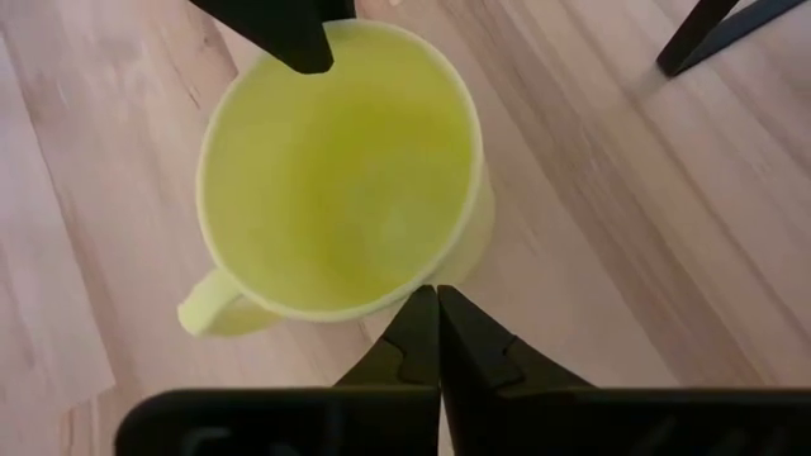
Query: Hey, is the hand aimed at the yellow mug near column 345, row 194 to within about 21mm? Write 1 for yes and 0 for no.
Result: 0
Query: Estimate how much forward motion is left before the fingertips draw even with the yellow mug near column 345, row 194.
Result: Around 0.075m to go.
